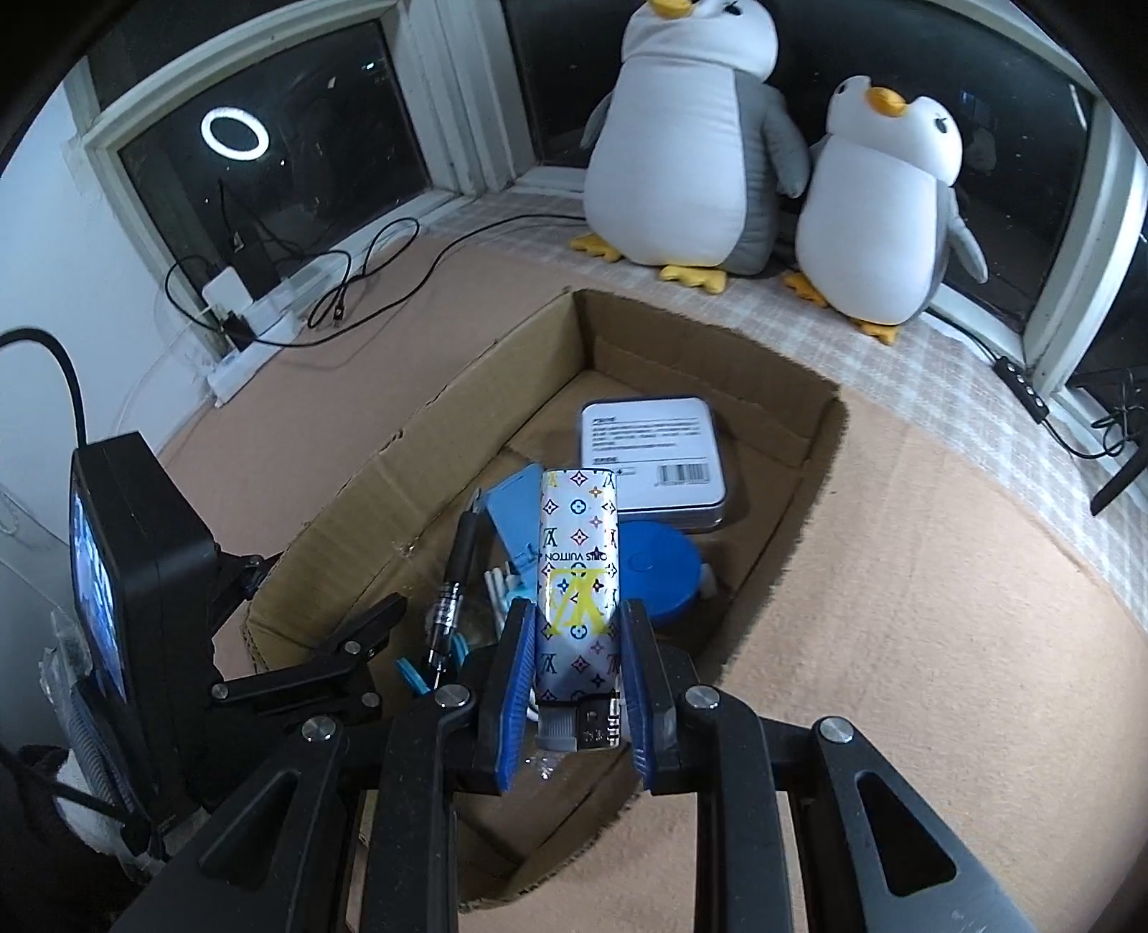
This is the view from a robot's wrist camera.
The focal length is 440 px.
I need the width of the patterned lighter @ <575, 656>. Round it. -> 2 centimeters
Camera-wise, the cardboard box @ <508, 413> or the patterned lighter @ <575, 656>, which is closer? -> the patterned lighter
